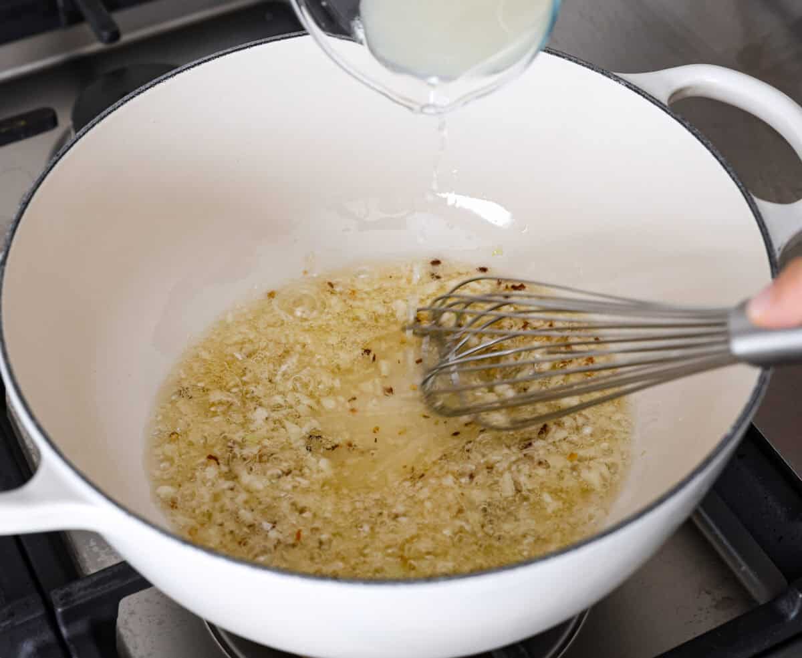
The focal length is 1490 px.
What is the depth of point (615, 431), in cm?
51.6
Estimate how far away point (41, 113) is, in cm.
61.4
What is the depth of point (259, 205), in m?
0.572
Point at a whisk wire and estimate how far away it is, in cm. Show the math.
Position in the image: (557, 349)
Edges: (426, 356), (727, 341)
Apparent size = sqrt((727 - 426)^2 + (356 - 341)^2) = 301 px
True size ≈ 10.5 cm
Distance = focal length * true size / apparent size = 1490 * 10.5 / 301 = 52.0 cm
